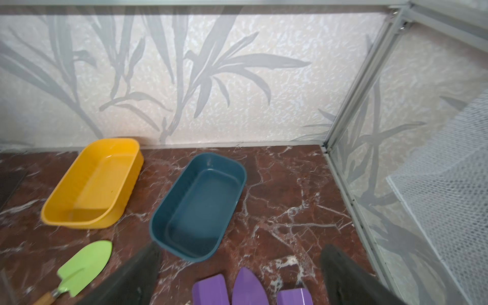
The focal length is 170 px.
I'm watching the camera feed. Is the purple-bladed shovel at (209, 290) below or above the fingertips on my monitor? below
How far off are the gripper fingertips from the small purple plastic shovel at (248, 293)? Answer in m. 0.324m
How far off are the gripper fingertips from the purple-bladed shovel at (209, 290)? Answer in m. 0.338m
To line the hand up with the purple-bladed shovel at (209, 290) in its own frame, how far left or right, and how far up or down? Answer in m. left 0.062m, down 0.304m
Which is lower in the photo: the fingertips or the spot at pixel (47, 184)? the fingertips
